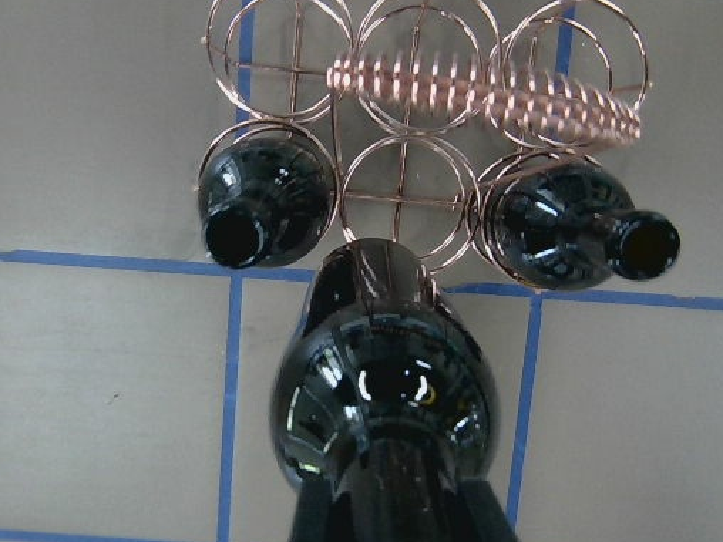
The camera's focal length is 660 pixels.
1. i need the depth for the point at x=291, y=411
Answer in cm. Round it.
21cm, roughly.
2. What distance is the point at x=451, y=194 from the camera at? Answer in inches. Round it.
The depth is 20in.
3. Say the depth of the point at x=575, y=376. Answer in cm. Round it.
Close to 54cm.
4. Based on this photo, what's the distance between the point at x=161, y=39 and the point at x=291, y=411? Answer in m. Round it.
Roughly 0.38m in a straight line.
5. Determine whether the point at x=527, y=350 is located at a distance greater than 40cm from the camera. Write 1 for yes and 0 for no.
1
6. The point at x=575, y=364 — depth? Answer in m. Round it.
Roughly 0.54m.
